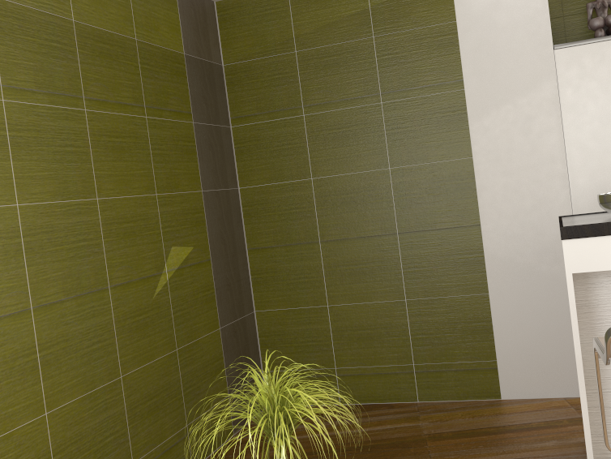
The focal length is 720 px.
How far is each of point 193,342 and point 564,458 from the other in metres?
2.03

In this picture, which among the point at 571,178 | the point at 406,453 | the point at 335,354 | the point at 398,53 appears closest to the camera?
the point at 406,453

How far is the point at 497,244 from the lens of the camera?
433 centimetres

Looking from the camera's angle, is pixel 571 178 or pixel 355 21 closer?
pixel 571 178

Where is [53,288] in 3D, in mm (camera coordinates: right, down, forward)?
(-1045, 243, 3035)

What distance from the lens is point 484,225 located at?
14.2 feet

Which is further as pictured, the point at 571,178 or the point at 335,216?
the point at 335,216

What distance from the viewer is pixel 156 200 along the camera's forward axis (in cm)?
386

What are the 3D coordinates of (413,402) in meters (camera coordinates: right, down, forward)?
(0.69, 1.10, 4.59)

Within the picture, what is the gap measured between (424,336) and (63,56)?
2.66 metres

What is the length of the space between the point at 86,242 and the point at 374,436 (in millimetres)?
1936

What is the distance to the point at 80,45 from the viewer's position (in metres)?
3.37

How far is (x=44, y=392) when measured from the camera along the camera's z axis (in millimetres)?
2922

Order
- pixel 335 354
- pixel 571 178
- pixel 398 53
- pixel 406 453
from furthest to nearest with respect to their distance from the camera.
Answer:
pixel 335 354 → pixel 398 53 → pixel 571 178 → pixel 406 453

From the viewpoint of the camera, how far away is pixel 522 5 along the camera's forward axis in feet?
13.6

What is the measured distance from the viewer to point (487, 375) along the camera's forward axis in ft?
14.5

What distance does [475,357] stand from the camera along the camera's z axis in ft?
14.5

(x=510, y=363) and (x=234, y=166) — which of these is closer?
(x=510, y=363)

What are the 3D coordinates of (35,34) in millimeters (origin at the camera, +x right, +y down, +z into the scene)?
(-1146, -828, 3078)

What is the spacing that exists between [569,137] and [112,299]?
8.85 feet

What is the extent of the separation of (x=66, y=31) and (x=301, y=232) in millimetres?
2022

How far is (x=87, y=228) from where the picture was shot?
3.28 meters

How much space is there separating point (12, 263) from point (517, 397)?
9.87 feet
